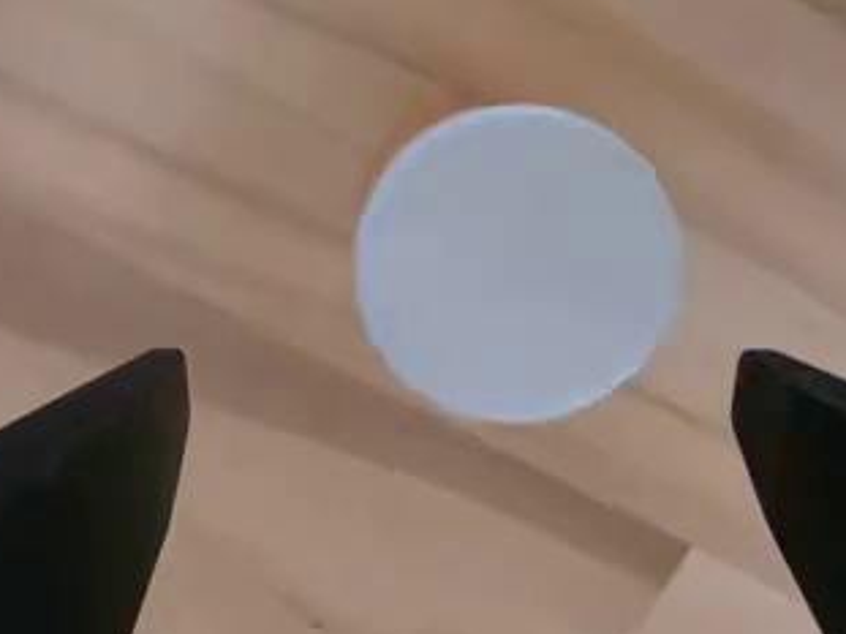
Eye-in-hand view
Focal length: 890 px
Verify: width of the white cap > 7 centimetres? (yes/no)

No.

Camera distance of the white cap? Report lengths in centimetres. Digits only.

12.7

